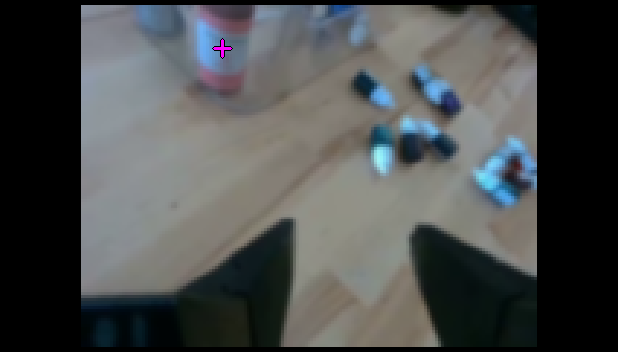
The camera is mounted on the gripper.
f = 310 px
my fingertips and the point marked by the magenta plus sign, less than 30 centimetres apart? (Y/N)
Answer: Y
